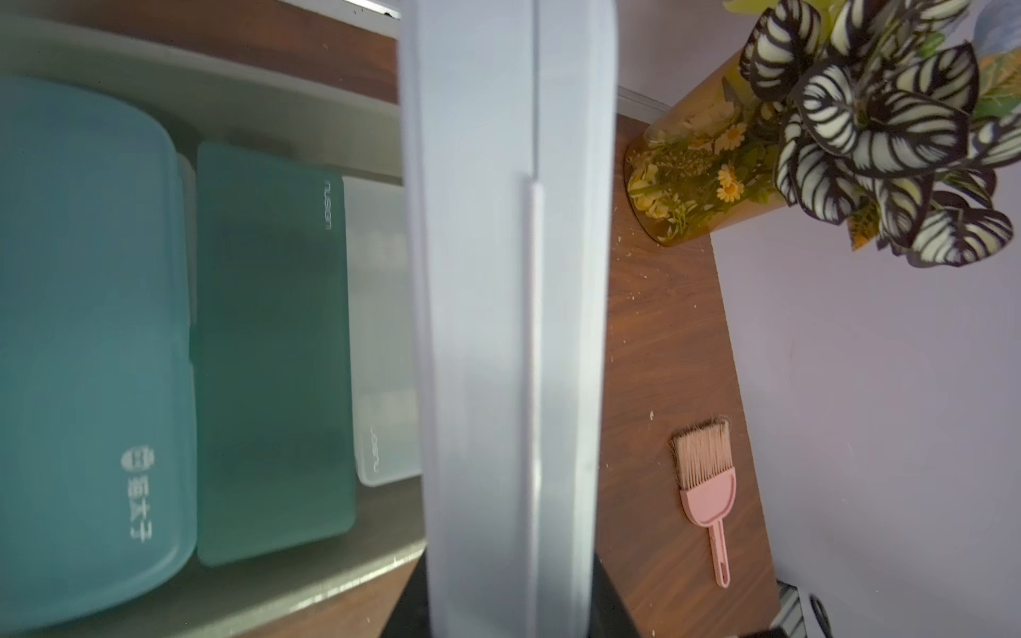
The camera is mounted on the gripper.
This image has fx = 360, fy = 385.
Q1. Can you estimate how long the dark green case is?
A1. About 0.200 meters.

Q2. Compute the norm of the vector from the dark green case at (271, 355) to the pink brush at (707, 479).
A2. About 0.509 meters.

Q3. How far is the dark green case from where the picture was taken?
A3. About 0.191 meters.

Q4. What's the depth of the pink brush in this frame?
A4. About 0.473 meters.

